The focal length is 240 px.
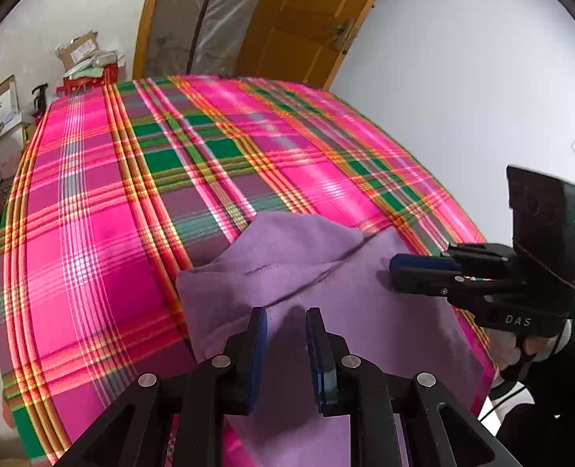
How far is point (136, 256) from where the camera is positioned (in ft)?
0.524

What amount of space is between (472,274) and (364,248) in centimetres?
10.2

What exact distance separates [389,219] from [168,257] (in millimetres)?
266

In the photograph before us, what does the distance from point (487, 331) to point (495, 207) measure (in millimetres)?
852

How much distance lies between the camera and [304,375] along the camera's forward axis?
0.396 feet

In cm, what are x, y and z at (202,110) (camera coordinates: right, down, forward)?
(-13.1, -19.1, 32.8)

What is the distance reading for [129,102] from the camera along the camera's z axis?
0.295m

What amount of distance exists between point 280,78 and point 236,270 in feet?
4.793

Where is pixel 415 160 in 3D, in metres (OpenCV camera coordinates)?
(0.322, -0.190, 0.538)

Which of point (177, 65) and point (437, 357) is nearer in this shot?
point (437, 357)

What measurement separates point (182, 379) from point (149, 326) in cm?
8.5

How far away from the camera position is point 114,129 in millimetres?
242

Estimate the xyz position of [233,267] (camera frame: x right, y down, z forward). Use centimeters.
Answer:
(-3.6, 2.3, 16.0)

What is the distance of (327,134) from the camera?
0.413 meters

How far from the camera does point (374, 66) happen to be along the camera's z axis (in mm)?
1013

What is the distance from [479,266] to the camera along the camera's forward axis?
15.9 centimetres

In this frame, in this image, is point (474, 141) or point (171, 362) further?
point (474, 141)

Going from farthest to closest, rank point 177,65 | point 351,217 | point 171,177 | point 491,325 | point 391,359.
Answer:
1. point 177,65
2. point 351,217
3. point 171,177
4. point 391,359
5. point 491,325

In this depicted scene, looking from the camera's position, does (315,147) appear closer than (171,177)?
No

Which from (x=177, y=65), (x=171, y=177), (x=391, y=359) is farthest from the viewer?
(x=177, y=65)

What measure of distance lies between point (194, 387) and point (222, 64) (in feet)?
6.986

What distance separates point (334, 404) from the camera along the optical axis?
6.3cm

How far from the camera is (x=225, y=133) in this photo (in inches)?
11.89
